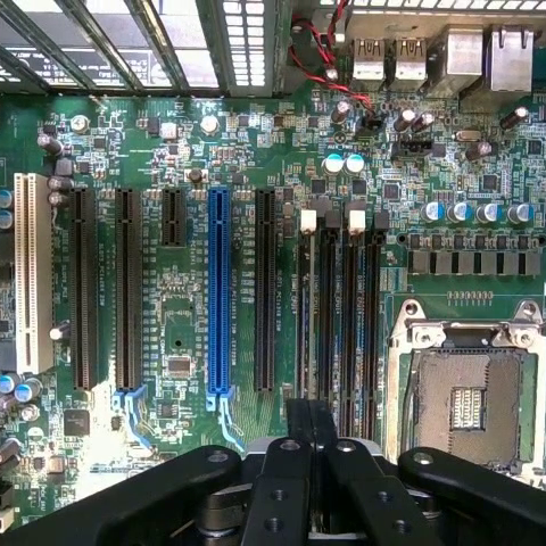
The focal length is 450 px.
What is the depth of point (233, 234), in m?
0.20
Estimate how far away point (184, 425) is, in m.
0.21
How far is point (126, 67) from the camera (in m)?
0.17
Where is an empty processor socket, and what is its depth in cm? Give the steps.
Pixel: (466, 404)
Opposite edges: (389, 389), (544, 392)
Apparent size = √((544 − 389)² + (392 − 389)²) = 155 px
Physical size ≈ 7.4 cm
Distance = focal length × physical size ÷ apparent size = 450 × 7.4 ÷ 155 = 21.5 cm
